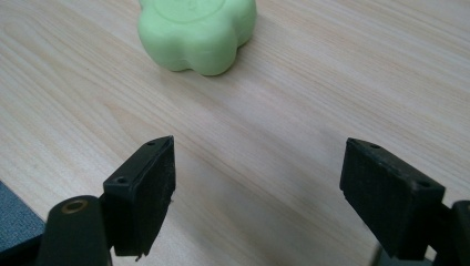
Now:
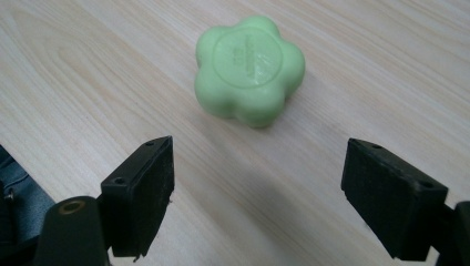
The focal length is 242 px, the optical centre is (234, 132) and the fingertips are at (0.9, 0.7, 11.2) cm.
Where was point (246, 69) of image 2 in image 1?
[187, 4]
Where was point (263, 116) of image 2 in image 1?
[212, 53]
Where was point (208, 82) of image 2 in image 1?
[150, 22]
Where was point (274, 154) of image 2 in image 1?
[236, 103]
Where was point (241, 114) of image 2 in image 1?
[189, 55]
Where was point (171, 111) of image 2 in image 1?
[124, 72]
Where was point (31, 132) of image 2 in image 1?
out of view
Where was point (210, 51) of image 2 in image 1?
out of view
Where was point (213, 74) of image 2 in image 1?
[154, 13]
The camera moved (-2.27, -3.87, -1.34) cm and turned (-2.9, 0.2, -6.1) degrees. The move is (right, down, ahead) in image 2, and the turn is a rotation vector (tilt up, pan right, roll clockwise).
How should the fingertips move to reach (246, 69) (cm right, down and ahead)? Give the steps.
Match in image 1: (187, 4)
Lens distortion: small
With the camera's turn undone = (187, 4) rotated by (2.9, -0.2, 6.1) degrees = (200, -17)
Parallax in y = -17 - 69 = -86 px
Pixels from centre = -17 - 132 = -149 px
Depth = (focal length × move down - pixels from centre × move ahead) / parallax = (242 × (-3.87) - (-149) × (-1.34)) / (-86) = (-936.54 - 199.66) / (-86) = -1136.2 / (-86) = 13.2 cm
Right of the camera = (x - centre x) × depth / focal length = (246 - 234) × 13.2 / 242 = 0.7 cm
Down from the camera = (y - centre y) × depth / focal length = (69 - 132) × 13.2 / 242 = -3.4 cm
From the fingertips = (right, down, depth) - fingertips = (0.7, -3.4, 13.2) - (0.9, 0.7, 11.2) = (-0.2, -4.1, 2.0) cm
Would closing now pinch that exact spot? no
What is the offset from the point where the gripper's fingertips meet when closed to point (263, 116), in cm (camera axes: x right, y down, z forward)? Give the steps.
Match in image 1: (212, 53)
Lens distortion: small
With the camera's turn undone = (212, 53) rotated by (2.9, -0.2, 6.1) degrees = (220, 37)
Parallax in y = 37 - 116 = -79 px
Pixels from centre = 37 - 132 = -95 px
Depth = (focal length × move down - pixels from centre × move ahead) / parallax = (242 × (-3.87) - (-95) × (-1.34)) / (-79) = (-936.54 - 127.3) / (-79) = -1063.84 / (-79) = 13.5 cm
Right of the camera = (x - centre x) × depth / focal length = (263 - 234) × 13.5 / 242 = 1.6 cm
Down from the camera = (y - centre y) × depth / focal length = (116 - 132) × 13.5 / 242 = -0.9 cm
From the fingertips = (right, down, depth) - fingertips = (1.6, -0.9, 13.5) - (0.9, 0.7, 11.2) = (0.7, -1.6, 2.3) cm
Would closing now pinch that exact spot? no
